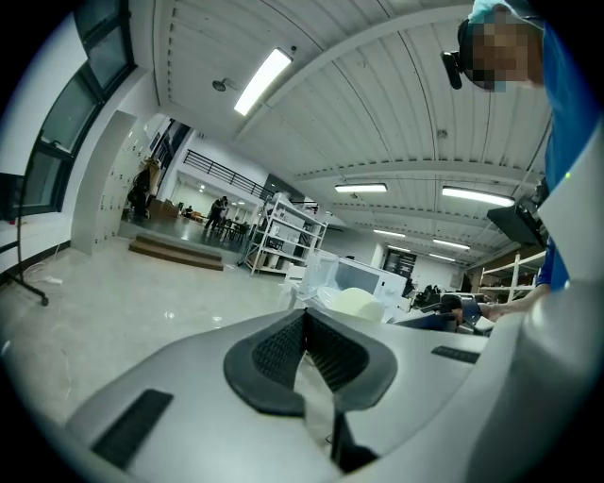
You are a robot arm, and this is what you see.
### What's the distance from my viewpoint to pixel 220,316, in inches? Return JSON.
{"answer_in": 52.1}

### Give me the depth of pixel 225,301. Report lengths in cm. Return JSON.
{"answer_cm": 165.2}

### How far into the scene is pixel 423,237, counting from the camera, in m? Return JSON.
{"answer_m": 3.830}

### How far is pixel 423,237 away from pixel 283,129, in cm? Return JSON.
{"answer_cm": 491.9}

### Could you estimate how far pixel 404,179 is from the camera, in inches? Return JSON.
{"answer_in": 95.4}

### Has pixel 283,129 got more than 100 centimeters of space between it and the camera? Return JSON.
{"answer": true}

